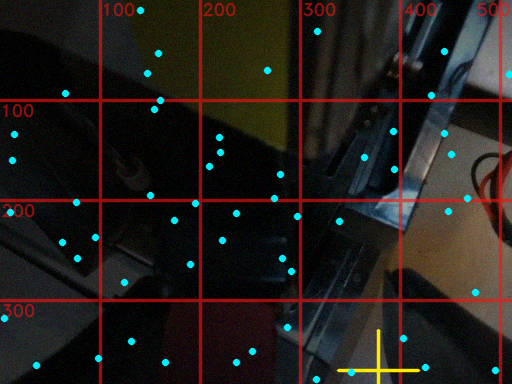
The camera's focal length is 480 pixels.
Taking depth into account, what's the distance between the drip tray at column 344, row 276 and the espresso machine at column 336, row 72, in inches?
7.5 inches
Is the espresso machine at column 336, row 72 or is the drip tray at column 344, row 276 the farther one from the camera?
the drip tray
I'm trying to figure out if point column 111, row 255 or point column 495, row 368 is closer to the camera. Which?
point column 495, row 368
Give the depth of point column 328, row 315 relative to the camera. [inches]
9.2 inches
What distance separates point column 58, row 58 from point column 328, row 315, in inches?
6.3 inches
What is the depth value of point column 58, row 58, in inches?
6.0 inches
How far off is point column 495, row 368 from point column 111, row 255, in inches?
8.1 inches
